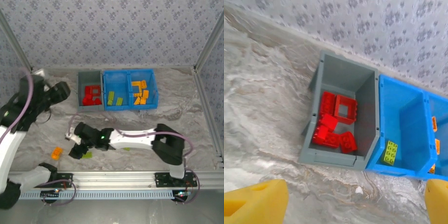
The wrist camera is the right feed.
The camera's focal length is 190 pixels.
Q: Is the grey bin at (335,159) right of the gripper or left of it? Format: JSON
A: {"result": "left"}
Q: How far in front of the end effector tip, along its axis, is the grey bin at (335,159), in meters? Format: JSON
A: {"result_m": 0.270}
